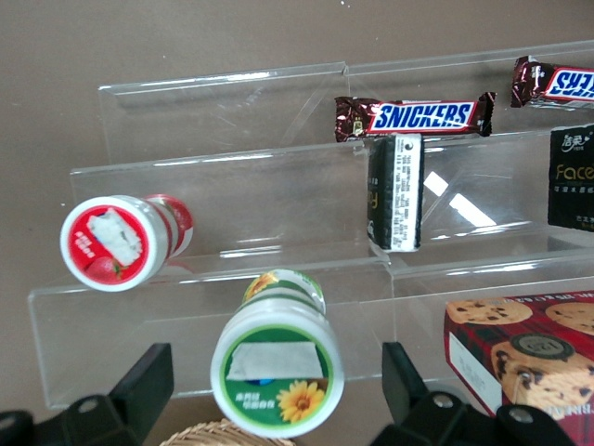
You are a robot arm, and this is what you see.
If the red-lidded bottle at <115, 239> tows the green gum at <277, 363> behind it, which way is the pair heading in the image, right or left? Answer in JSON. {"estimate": "left"}
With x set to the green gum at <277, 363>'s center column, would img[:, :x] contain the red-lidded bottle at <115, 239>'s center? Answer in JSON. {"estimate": "yes"}
